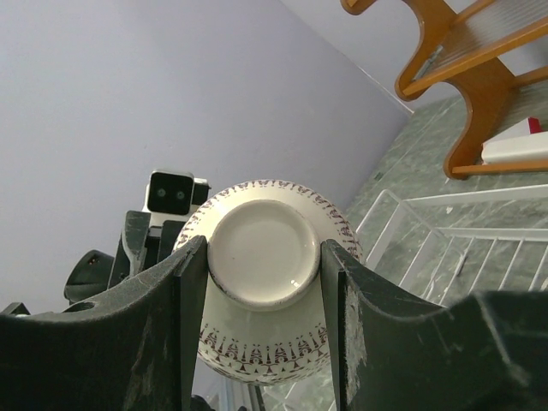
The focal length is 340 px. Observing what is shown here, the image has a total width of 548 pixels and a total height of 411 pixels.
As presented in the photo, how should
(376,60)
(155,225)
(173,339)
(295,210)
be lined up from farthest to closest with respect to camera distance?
(376,60) → (155,225) → (295,210) → (173,339)

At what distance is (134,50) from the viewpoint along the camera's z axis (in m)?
0.714

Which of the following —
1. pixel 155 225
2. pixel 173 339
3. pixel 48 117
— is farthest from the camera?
pixel 48 117

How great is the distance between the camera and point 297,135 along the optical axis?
80.2 centimetres

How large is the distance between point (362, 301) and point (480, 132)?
20.80 inches

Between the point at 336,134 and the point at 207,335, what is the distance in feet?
2.408

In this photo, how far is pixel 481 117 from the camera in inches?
19.75

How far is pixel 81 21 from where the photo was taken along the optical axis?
68.9cm

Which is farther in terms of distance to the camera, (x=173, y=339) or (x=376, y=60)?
(x=376, y=60)

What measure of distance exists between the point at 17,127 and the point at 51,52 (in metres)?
0.167

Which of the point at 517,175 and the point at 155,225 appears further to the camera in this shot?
the point at 517,175

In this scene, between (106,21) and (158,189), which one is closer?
(158,189)

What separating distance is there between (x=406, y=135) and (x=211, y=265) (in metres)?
0.735

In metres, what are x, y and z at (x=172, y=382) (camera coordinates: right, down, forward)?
(-0.032, 0.053, 0.099)

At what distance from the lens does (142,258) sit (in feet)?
0.904

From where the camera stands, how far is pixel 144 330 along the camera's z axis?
0.079m

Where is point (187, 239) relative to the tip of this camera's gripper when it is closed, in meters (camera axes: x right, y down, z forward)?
(-0.042, 0.001, 0.016)

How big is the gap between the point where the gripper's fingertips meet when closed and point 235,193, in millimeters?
35

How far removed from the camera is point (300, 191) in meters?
0.169

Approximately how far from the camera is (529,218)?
0.368m

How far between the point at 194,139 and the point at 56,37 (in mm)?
339

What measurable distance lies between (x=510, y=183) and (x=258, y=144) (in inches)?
20.14

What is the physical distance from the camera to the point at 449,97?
71.5 centimetres

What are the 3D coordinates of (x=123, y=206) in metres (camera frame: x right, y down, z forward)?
(-0.341, 0.008, 0.730)

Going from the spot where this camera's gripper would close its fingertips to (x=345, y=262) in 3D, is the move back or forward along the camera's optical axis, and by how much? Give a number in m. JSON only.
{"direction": "back", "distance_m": 0.041}

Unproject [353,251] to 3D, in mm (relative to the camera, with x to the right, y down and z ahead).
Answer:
(33, 22, 154)

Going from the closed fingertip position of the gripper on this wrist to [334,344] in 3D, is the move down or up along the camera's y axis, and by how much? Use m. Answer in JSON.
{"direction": "down", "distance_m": 0.031}
